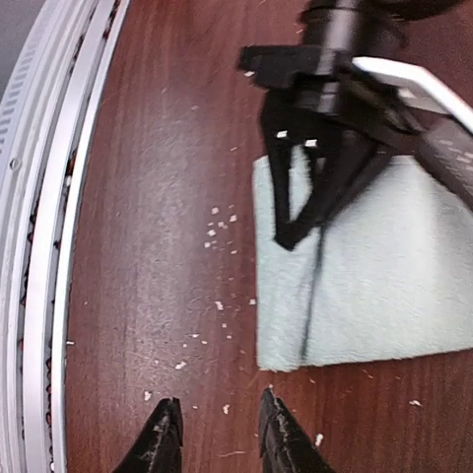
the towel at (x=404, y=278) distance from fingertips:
15 cm
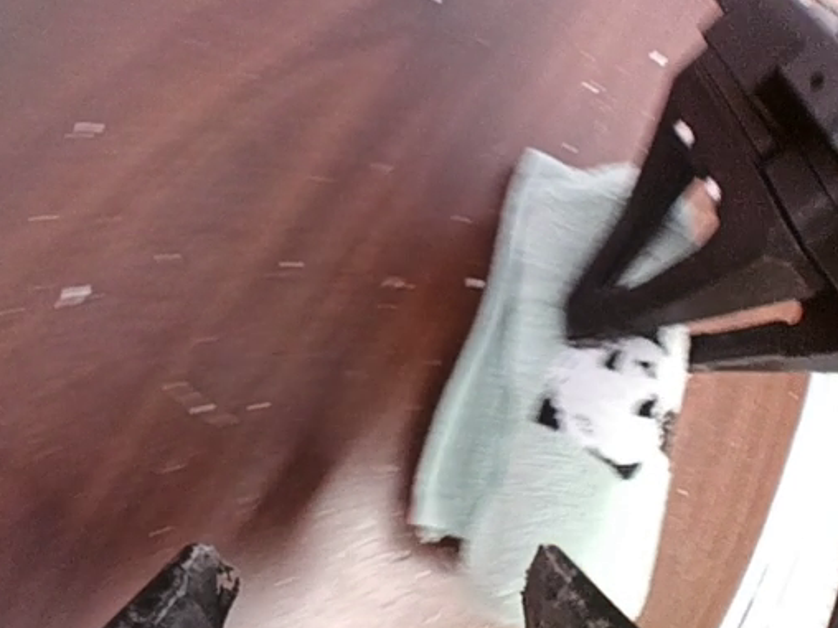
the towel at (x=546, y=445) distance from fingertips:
6 cm
